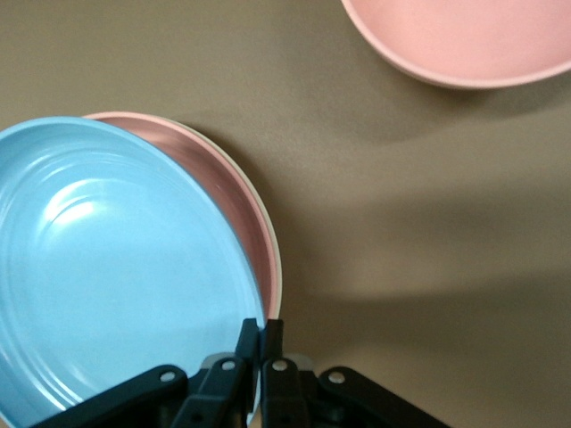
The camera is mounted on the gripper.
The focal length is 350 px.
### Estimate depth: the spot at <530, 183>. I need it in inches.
7.4 inches

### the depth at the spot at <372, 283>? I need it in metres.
0.214 metres

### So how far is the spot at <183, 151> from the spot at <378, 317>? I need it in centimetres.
15.3 centimetres

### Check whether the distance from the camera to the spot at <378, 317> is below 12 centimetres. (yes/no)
No

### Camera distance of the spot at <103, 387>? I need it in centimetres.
18.3 centimetres

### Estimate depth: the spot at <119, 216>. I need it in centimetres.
16.3 centimetres

